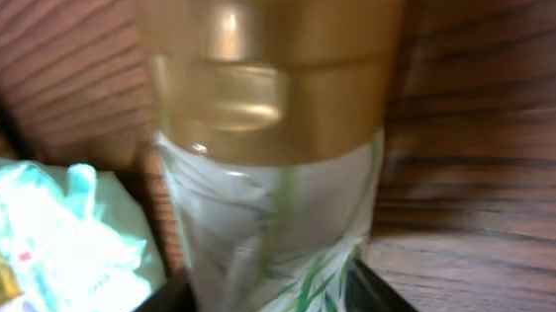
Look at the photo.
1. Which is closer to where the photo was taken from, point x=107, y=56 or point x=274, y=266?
point x=274, y=266
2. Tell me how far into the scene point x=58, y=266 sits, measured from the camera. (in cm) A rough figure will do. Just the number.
14
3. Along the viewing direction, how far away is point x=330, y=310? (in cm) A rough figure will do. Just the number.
9
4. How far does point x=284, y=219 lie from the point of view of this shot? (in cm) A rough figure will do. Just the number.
7
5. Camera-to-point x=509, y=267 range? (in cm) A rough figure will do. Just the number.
9
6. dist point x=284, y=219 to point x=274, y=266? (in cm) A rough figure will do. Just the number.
1
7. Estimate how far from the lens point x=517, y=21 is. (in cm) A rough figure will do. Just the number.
7
